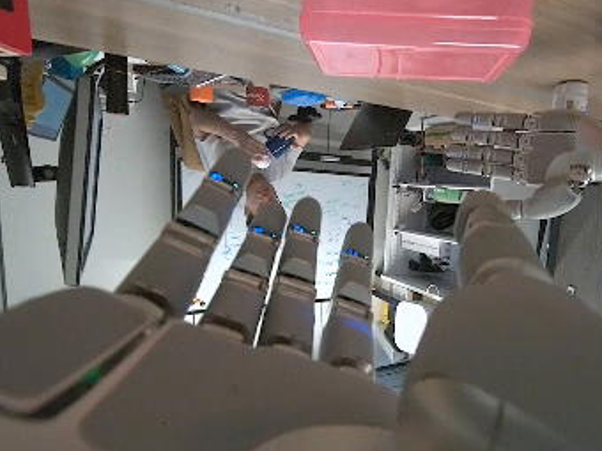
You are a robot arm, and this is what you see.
Quick one: depth of point [52, 230] (metres)? Return JSON.
=> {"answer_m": 2.26}
How far is point [91, 264] from me, looking through this camera (metres)? Return JSON.
=> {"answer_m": 2.32}
Which has the larger distance to the camera, point [381, 18] or point [594, 82]? Return JSON.
=> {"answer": "point [594, 82]"}
Length of the straight line joining point [381, 18] and point [484, 96] (metres)? Return JSON.
=> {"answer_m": 0.46}
What's the depth to point [381, 294] (metres)? Return JSON.
=> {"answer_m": 2.67}
What's the distance between point [52, 230] and point [381, 294] (metres)? Return JSON.
=> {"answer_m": 1.92}
Point [365, 183] or point [484, 96], farther from camera? Return JSON.
=> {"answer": "point [365, 183]"}
